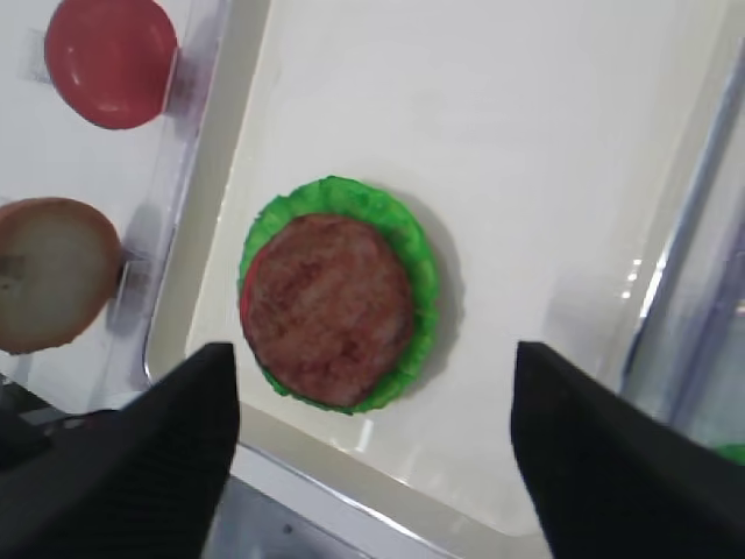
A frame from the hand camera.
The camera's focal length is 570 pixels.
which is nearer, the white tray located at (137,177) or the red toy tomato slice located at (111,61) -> the red toy tomato slice
